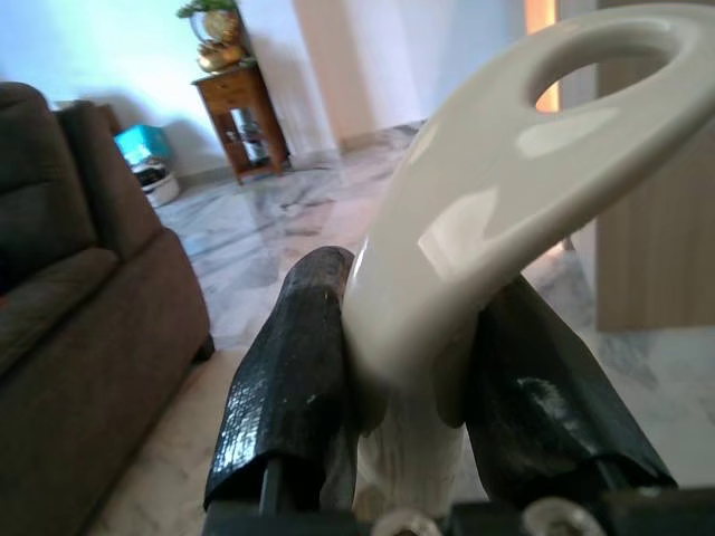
The spot at (598, 327) is less than 200cm from camera, true? Reply YES or NO.

YES

depth of the spot at (454, 377)
In cm, please.

6.7cm

Please compute the straight-line distance between the spot at (70, 411) and the spot at (454, 377). In cm, please.

112.7cm

